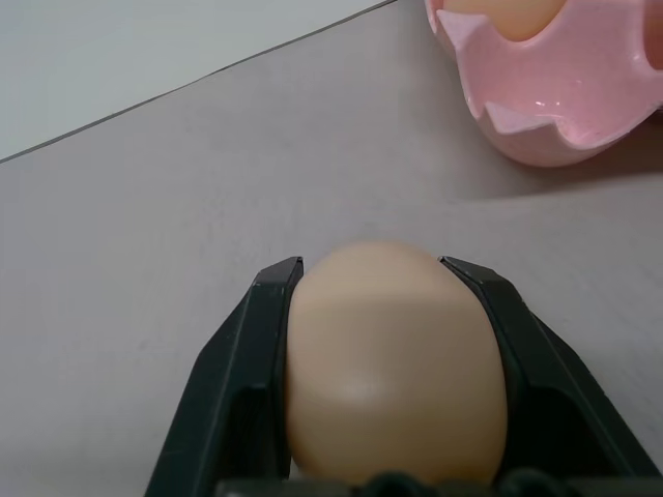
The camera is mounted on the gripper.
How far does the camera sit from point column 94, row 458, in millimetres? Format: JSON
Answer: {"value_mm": 87}
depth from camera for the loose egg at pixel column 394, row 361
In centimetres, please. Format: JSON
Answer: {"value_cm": 6.0}
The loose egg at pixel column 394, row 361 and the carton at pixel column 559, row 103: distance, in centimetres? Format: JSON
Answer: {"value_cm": 9.4}
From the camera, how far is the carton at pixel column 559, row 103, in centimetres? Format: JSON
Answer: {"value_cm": 11.1}
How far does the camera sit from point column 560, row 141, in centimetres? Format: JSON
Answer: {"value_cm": 9.2}
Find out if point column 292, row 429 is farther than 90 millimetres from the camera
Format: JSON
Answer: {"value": false}
